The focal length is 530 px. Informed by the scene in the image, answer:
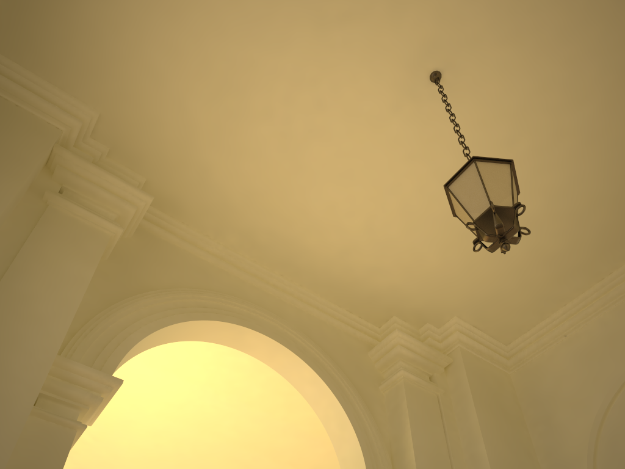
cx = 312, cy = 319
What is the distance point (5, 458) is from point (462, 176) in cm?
330

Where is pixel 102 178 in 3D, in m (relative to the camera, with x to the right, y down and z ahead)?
(-1.97, -1.33, 5.02)

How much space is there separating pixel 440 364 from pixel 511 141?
283 cm

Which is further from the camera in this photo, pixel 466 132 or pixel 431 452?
pixel 431 452

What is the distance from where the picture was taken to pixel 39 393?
3860mm

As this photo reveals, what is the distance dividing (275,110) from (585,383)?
468 centimetres

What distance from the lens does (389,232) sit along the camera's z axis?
6016mm

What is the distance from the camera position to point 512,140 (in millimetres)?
5231

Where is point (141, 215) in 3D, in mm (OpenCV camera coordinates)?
(-1704, -1034, 5319)

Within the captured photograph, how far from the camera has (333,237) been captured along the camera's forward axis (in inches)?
239

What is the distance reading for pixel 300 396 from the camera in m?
8.32

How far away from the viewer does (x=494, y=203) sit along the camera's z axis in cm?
313

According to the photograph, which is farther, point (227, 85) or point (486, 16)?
point (227, 85)

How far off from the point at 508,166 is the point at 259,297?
11.4 ft

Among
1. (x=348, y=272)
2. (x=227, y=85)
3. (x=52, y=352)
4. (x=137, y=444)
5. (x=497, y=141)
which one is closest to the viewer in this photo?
(x=52, y=352)

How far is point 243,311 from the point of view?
19.0ft

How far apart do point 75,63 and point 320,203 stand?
2617 millimetres

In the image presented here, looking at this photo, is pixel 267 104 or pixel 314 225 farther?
pixel 314 225

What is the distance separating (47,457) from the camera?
3.64 metres

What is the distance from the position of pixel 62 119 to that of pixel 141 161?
800mm

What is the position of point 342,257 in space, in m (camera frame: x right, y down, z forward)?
(0.35, -0.73, 6.26)

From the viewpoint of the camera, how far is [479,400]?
6413 mm

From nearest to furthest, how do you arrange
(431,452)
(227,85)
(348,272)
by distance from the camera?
1. (227,85)
2. (431,452)
3. (348,272)
